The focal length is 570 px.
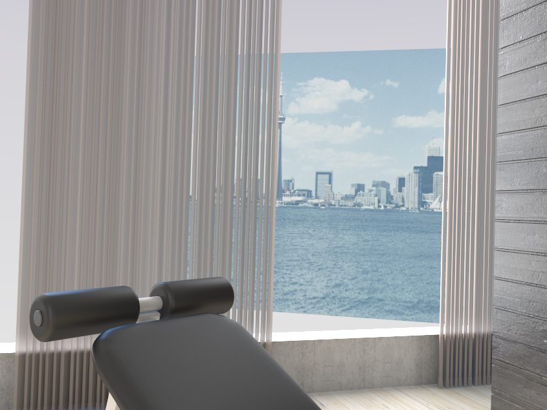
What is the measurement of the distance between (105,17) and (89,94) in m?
0.34

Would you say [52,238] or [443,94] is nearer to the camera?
[52,238]

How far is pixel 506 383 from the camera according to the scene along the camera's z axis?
2453 mm

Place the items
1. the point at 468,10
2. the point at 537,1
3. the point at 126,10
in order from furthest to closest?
the point at 468,10 → the point at 126,10 → the point at 537,1

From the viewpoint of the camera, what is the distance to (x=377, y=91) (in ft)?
103

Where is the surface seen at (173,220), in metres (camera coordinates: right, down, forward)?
(-0.45, 0.07, 2.57)

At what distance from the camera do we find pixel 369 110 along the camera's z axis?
3155 cm

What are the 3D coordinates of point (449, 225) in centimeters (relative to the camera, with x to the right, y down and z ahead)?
(92, 11, 302)

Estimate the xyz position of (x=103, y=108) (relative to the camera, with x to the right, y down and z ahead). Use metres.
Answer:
(-0.73, -0.42, 2.47)

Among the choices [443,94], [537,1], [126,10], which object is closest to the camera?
[537,1]

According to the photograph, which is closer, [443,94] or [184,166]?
[184,166]

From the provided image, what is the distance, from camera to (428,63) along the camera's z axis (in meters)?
30.9

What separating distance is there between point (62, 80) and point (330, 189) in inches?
1172

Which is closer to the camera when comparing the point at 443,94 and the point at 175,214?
the point at 175,214

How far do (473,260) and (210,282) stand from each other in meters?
2.18

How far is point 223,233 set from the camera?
264cm

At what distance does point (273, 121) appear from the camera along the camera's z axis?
271 cm

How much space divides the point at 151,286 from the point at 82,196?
1.63 feet

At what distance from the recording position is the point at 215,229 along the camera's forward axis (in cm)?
262

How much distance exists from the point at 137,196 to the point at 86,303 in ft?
5.08

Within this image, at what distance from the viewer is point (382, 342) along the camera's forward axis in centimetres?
298

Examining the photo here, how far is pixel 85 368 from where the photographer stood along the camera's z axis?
2443mm

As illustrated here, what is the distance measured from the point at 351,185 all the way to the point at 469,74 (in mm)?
28781
